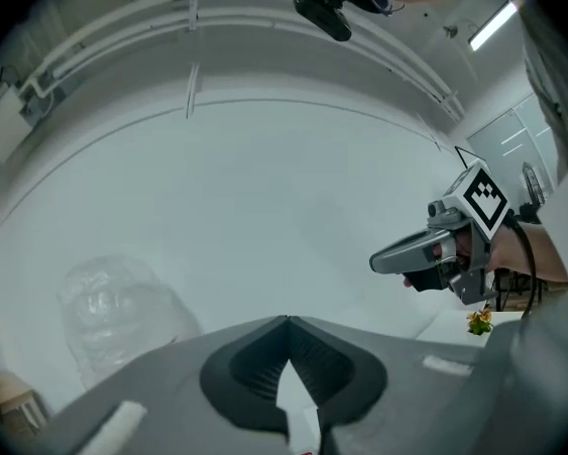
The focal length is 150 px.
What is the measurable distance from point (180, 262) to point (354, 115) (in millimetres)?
1236

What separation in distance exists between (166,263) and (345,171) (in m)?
0.790

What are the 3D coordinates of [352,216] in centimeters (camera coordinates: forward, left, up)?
(59.6, -28.2, 4.8)

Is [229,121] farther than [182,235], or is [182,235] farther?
[229,121]

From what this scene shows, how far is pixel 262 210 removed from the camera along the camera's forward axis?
0.517 m

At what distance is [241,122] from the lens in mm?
607

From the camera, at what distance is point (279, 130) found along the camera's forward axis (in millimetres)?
638

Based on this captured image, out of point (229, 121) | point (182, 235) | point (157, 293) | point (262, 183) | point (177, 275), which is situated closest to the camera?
point (157, 293)

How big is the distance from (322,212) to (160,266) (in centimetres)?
58.6

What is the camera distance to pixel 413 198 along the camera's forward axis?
0.750 m

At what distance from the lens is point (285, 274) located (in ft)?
1.552

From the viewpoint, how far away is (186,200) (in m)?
0.465

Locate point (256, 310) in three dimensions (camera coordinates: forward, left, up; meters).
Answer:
(0.422, 0.084, -0.252)

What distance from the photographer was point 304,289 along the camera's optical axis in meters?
0.473

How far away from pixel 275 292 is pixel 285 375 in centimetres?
29.4

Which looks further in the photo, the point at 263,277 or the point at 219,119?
the point at 219,119

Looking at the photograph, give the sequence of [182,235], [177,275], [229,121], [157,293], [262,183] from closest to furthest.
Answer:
[157,293], [177,275], [182,235], [262,183], [229,121]

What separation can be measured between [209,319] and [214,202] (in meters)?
0.374

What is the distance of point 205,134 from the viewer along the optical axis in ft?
1.808

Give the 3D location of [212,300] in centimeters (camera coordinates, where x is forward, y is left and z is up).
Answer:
(40.1, 21.6, -21.6)

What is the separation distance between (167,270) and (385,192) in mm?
984

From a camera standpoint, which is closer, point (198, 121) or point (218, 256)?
point (218, 256)

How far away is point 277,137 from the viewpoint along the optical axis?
623mm
